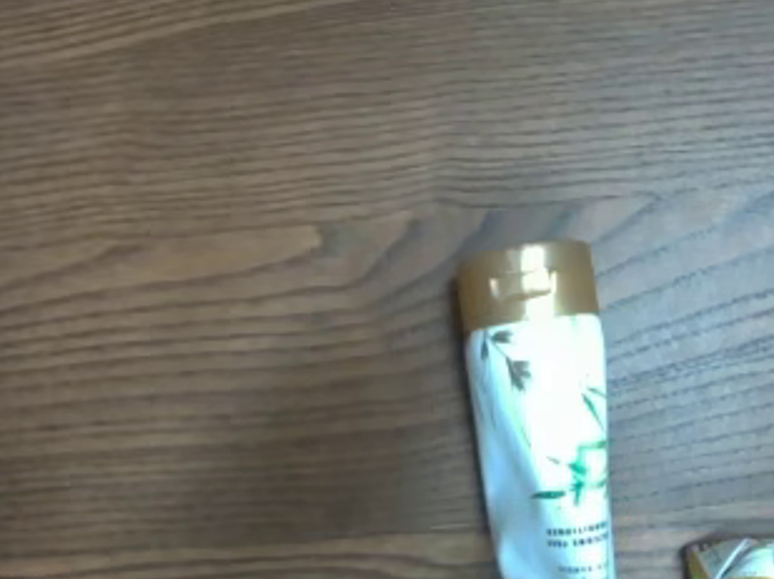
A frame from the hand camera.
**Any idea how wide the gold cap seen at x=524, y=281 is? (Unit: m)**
0.024 m

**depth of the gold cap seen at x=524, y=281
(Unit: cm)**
26.8 cm

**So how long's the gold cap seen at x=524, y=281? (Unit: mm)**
45 mm

